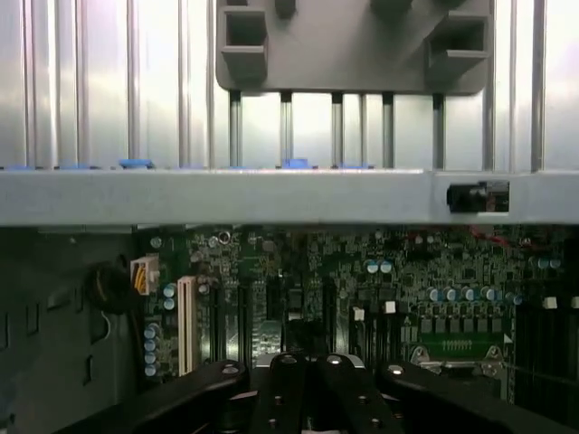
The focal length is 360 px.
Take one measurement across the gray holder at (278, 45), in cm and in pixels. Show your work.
Real size ≈ 18.3 cm
Edge pixels: (216, 47), (491, 47)
Size in pixels = 491 - 216 = 275 px
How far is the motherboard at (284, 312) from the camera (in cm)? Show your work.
Real size ≈ 27.2 cm
Edge pixels: (145, 312), (515, 312)
Size in pixels = 515 - 145 = 370 px
Depth = focal length × real size / size in pixels = 360 × 27.2 / 370 = 26.5 cm
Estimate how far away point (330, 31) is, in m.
0.271
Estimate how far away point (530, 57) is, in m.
0.278
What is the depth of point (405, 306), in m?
0.247
